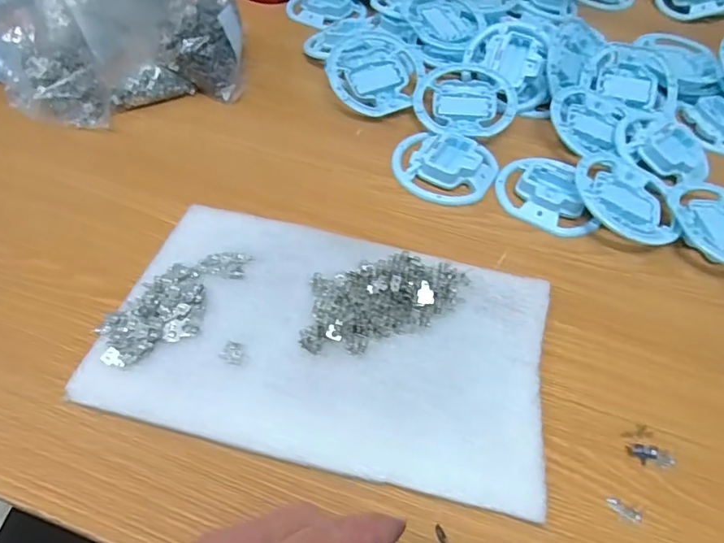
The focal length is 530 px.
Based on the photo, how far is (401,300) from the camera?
0.402m

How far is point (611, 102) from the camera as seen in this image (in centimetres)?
58.1

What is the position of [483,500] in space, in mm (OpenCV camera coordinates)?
(73, 137, 318)

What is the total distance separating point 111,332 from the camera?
1.224 feet

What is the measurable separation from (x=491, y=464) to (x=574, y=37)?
0.488 m

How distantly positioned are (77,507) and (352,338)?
195mm

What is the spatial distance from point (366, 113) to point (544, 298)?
0.910 feet

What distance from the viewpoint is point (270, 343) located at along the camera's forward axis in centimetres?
37.6

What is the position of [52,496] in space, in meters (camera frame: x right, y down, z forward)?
(-0.182, 0.132, 0.318)

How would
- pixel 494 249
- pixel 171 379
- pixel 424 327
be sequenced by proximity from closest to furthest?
pixel 171 379 → pixel 424 327 → pixel 494 249

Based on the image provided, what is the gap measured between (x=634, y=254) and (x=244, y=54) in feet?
1.573

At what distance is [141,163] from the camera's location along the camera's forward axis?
50.8 centimetres

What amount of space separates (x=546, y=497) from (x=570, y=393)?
0.081m

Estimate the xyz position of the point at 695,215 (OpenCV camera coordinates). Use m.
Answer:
(0.307, -0.051, 0.483)

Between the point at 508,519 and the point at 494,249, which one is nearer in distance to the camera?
the point at 508,519

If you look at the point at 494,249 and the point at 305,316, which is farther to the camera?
the point at 494,249

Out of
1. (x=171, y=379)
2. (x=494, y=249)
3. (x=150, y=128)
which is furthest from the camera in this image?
(x=150, y=128)

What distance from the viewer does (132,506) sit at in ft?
1.031

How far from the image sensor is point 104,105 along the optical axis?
545mm

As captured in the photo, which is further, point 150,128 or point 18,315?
point 150,128

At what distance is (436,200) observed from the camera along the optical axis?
0.495 m

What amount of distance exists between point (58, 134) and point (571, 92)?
52.9 cm

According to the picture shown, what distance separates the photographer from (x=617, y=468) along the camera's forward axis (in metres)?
0.346
